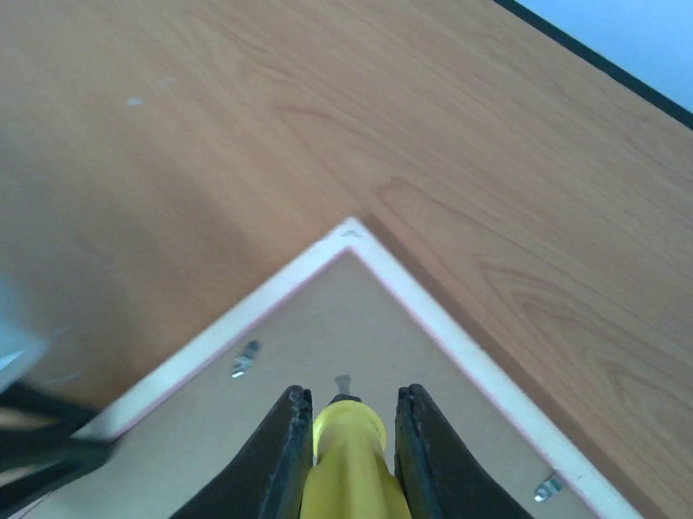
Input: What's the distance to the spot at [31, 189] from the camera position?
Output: It's 306 mm away.
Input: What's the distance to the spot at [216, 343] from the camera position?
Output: It's 261 mm away.
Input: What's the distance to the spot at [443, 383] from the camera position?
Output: It's 258 mm away.
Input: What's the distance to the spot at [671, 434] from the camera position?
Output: It's 247 mm away.
